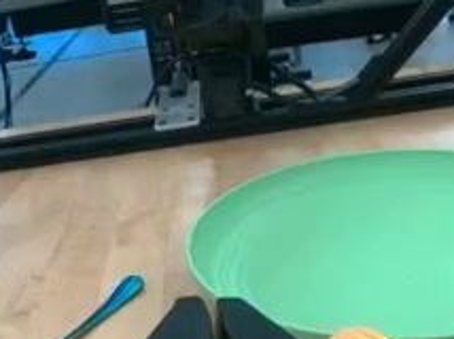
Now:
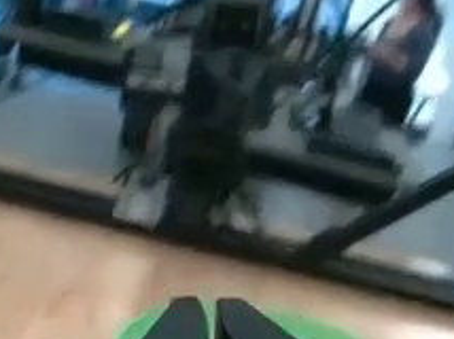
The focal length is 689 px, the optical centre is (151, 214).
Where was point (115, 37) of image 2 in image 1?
out of view
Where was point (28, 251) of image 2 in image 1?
[86, 196]
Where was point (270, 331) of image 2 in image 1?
on the gripper
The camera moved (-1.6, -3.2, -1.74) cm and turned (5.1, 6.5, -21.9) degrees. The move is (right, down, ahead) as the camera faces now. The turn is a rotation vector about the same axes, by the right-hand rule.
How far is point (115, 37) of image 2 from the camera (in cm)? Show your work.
Same point in image 1: out of view, so can't triangulate
Depth ≈ 121.2 cm
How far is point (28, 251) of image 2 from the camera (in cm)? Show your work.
Same point in image 1: (86, 196)
Lens distortion: small
With the camera's turn undone = (86, 196) rotated by (-5.1, -6.5, 21.9) degrees = (8, 218)
Disparity in y = 218 − 251 = -33 px
Pixels from centre = 218 − 214 = 4 px
Depth = (focal length × move down − pixels from centre × move ahead) ÷ disparity = (689 × (-3.2) − 4 × (-1.74)) ÷ (-33) = (-2204.8 − (-6.96)) ÷ (-33) = -2197.84 ÷ (-33) = 66.6 cm
